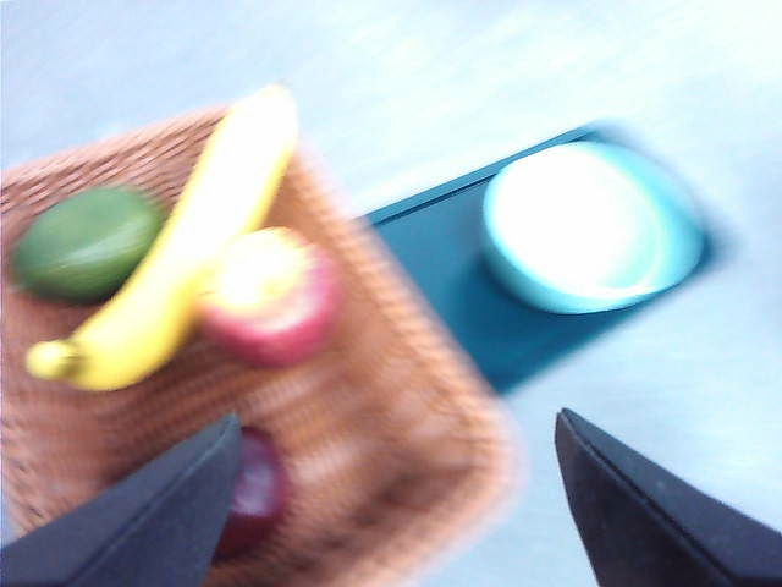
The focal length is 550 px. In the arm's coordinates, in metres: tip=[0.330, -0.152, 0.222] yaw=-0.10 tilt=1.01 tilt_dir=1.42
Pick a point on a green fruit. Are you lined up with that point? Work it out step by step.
Green fruit: pixel (84, 240)
Spot straight below the gripper: (376, 565)
Offset right in the image: about -0.162 m
Offset up in the image: about 0.155 m
Image right, in the arm's axes = (cos(yaw), sin(yaw)) = (cos(-0.10), sin(-0.10)) = (0.995, -0.100)
Image up, in the arm's axes = (-sin(yaw), cos(yaw)) = (0.100, 0.995)
Move = offset right * image right + offset up * image up = -0.162 * (0.995, -0.100) + 0.155 * (0.100, 0.995) = (-0.146, 0.170) m
Goal = tip + move = (0.330, -0.152) + (-0.146, 0.170) = (0.184, 0.018) m
Distance to move = sqrt((-0.146)^2 + 0.170^2) = 0.224 m
Lined up (within 0.02 m)? 0.224 >= 0.02, so no
